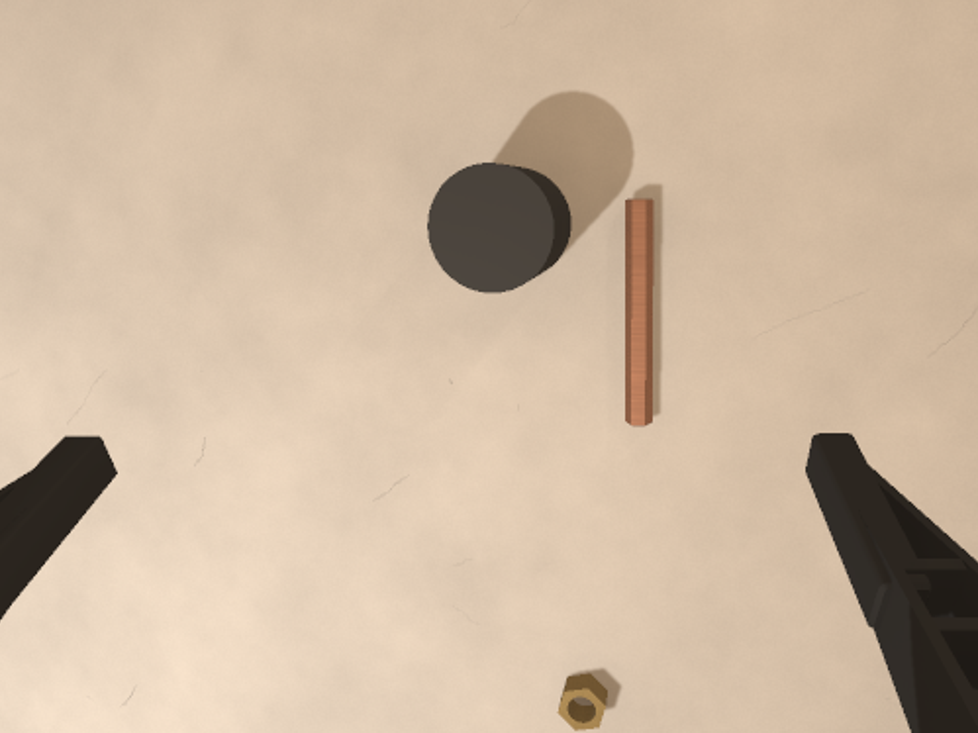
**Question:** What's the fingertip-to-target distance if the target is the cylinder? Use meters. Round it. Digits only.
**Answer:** 0.11

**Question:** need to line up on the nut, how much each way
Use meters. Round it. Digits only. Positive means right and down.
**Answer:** +0.02, +0.19

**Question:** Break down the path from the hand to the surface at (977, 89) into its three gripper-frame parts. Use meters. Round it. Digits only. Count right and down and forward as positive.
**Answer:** +0.14, -0.02, +0.14

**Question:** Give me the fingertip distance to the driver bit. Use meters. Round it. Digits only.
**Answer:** 0.13

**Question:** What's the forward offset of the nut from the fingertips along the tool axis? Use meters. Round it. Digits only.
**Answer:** 0.07

